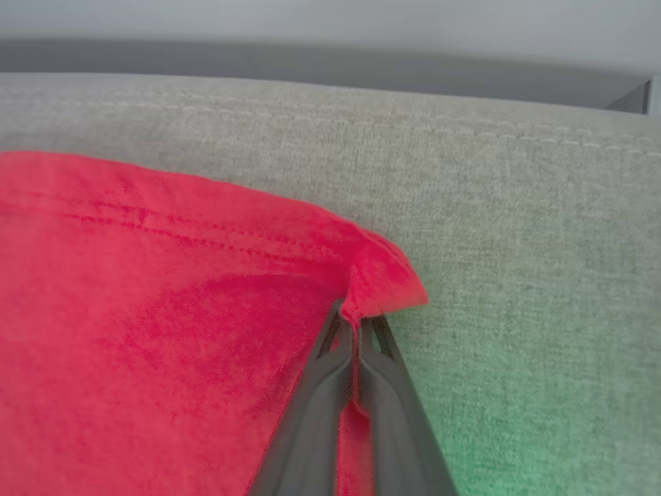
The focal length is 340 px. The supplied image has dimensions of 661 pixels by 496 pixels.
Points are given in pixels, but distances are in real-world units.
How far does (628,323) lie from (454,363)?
0.190 feet

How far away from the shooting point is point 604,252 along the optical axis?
0.107 metres

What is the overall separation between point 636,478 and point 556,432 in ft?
0.095

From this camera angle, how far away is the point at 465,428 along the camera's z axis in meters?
0.099

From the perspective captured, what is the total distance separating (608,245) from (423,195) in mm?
64

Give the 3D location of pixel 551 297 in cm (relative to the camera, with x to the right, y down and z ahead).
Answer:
(7.1, 1.6, 10.6)

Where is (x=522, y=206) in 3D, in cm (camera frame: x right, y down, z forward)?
(6.6, -1.4, 11.2)

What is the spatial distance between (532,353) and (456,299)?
2.8 cm

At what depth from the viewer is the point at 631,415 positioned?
0.095 meters

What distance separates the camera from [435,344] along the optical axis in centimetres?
10.7

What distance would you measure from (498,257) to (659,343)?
5.6 cm

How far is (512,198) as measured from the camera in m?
0.113

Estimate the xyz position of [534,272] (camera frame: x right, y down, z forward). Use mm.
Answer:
(67, 8, 108)

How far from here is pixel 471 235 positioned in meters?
0.114

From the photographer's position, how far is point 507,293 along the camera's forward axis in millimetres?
108

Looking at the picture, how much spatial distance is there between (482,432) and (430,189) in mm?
79

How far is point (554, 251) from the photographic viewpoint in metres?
0.109

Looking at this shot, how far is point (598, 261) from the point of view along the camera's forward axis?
107 millimetres
